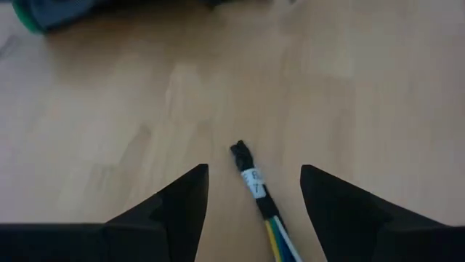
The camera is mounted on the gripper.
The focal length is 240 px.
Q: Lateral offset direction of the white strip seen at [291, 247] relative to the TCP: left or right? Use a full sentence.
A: Compared with the jaws, the white strip seen at [291, 247] is off to the right.
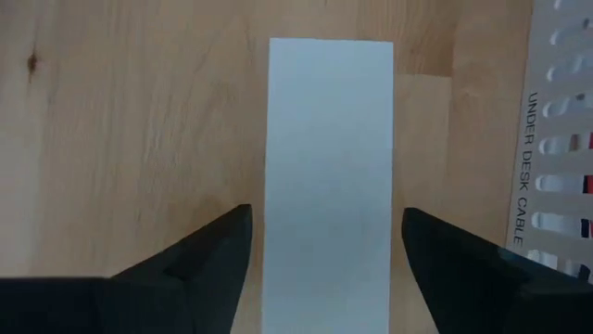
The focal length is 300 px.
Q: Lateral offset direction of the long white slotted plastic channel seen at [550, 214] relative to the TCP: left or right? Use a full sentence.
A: Compared with the jaws, the long white slotted plastic channel seen at [550, 214] is off to the right.
